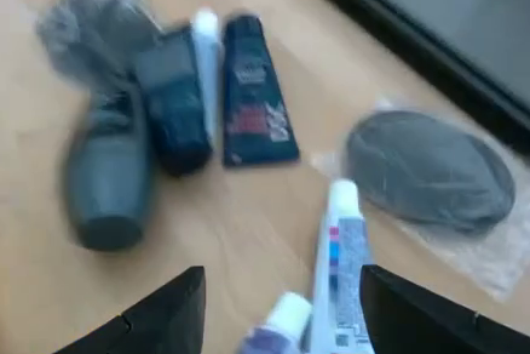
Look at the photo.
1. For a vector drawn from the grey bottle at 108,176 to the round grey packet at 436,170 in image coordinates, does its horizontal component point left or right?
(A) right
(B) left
(A)
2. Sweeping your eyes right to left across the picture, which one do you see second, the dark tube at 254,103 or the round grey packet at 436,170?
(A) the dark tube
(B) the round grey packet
(A)
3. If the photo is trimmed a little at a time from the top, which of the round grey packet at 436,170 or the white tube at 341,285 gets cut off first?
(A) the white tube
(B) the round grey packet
(B)
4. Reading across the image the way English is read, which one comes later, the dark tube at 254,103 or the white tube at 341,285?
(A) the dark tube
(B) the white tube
(B)
